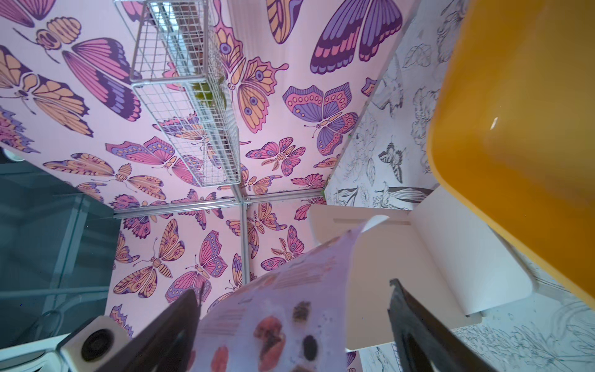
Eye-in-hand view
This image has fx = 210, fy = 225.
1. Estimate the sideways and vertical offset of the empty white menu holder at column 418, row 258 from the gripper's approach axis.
right: 19.1 centimetres / down: 15.0 centimetres
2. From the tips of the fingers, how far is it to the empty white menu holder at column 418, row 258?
around 30.0 centimetres
